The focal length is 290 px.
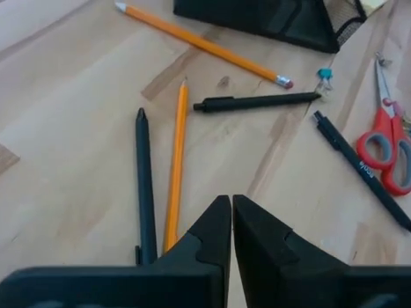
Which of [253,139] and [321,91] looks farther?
[321,91]

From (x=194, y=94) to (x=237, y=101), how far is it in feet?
0.12

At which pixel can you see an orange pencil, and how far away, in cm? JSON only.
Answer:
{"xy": [177, 164], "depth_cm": 21.1}

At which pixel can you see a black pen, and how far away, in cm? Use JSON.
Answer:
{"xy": [144, 186], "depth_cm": 19.2}

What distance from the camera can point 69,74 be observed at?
0.22 metres

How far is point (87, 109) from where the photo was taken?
21.0 cm

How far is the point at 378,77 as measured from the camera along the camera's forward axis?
1.156 ft

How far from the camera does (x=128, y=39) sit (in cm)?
25.1

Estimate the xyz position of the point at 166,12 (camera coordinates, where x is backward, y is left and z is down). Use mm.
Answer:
(-281, 39, -139)

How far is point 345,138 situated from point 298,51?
0.11 m

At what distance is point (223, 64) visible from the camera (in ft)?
0.91

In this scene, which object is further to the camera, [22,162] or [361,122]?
[361,122]

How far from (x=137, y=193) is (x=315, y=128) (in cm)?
18.4

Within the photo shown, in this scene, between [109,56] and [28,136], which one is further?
[109,56]

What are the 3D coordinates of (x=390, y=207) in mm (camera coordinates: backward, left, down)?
(-260, -171, 49)

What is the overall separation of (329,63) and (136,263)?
30.1 centimetres

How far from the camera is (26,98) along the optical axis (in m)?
0.20

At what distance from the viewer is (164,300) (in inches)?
1.40

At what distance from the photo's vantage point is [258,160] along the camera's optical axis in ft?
0.79
